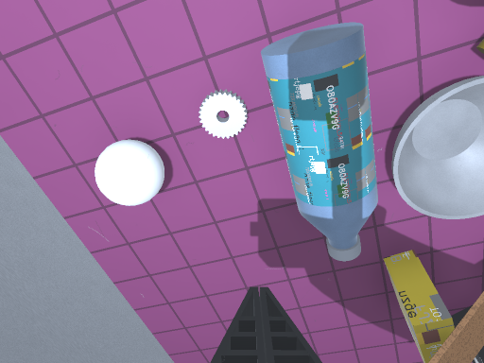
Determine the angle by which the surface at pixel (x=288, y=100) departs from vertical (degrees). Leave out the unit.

49

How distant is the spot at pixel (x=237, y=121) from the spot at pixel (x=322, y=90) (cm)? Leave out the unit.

9.1

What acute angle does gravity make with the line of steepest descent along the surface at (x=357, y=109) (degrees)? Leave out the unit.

52

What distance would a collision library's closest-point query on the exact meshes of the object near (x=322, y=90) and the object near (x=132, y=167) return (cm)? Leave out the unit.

10.4

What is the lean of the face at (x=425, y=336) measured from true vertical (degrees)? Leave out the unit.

90

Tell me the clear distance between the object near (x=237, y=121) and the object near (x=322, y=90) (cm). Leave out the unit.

2.8

